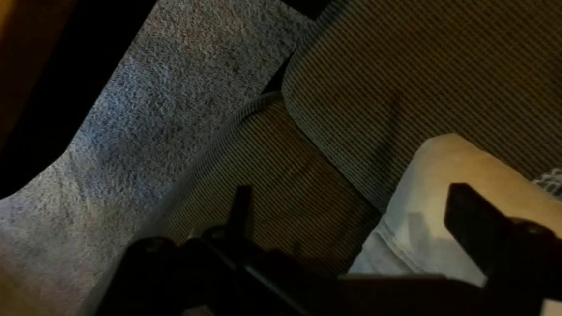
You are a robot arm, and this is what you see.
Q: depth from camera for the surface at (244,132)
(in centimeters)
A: 48.3
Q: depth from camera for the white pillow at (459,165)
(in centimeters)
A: 24.9
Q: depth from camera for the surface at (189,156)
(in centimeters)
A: 106.3
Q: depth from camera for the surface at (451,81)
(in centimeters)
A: 37.3
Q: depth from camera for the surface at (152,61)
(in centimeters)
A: 104.6
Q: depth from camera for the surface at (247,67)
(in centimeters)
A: 94.8
